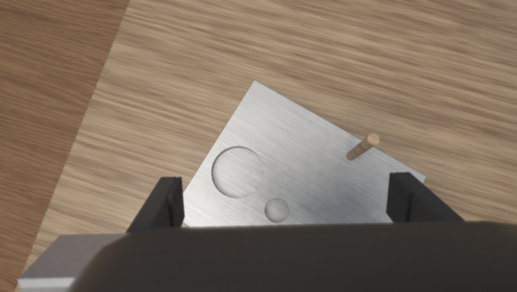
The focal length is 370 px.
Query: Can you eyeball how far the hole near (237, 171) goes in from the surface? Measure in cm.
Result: roughly 0.7 cm
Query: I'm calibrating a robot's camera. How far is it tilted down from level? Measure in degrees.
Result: roughly 80 deg
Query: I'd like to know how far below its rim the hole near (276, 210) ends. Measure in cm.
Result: roughly 0.6 cm
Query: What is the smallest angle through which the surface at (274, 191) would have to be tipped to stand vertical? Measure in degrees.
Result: roughly 90 deg
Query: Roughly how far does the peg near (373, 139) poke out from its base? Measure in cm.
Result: roughly 5.3 cm
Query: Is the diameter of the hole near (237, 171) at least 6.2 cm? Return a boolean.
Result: false
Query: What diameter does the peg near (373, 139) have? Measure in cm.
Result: roughly 0.6 cm
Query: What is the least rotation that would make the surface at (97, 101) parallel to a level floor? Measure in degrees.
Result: roughly 0 deg
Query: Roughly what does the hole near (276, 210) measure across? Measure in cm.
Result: roughly 1.5 cm
